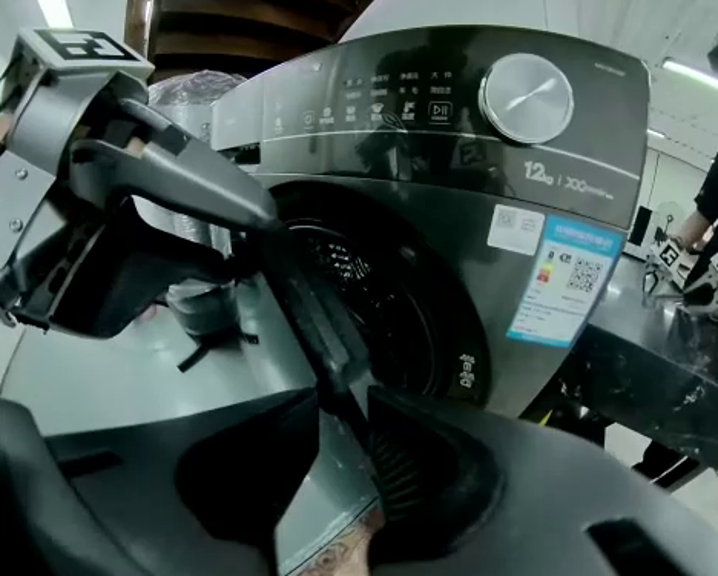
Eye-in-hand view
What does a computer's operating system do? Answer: It manages the computer's hardware and lets other programs run on it.
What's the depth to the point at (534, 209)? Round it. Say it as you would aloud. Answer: fourteen centimetres
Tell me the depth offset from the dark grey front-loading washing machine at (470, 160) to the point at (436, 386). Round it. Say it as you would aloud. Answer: thirteen centimetres
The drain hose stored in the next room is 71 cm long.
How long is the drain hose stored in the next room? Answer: The drain hose is 71 cm long.
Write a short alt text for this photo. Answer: Gripper in front of a washing machine
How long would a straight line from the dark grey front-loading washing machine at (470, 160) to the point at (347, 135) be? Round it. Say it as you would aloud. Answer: eleven centimetres
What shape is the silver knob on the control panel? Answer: Round, like a disc
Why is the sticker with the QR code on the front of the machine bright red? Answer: The sticker with the QR code is actually blue and white, not bright red.
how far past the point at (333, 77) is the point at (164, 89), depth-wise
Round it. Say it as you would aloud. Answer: twenty-nine centimetres
